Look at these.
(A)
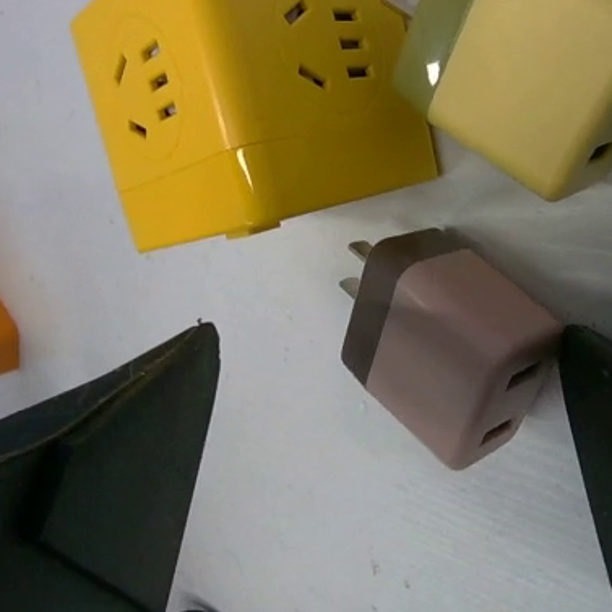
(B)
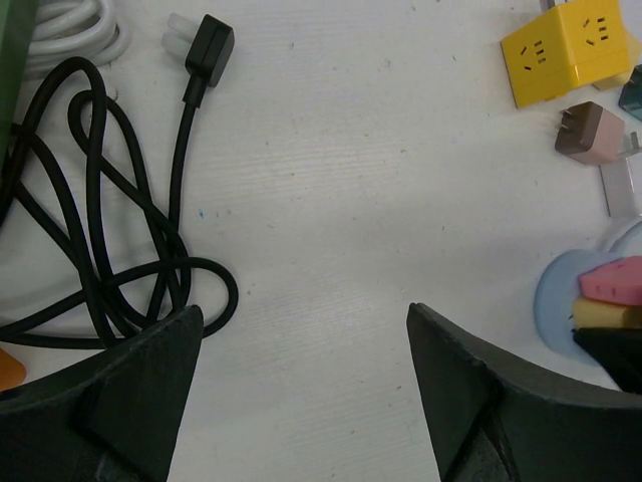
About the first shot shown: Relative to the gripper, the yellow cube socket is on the right.
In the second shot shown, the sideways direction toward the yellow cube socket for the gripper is right.
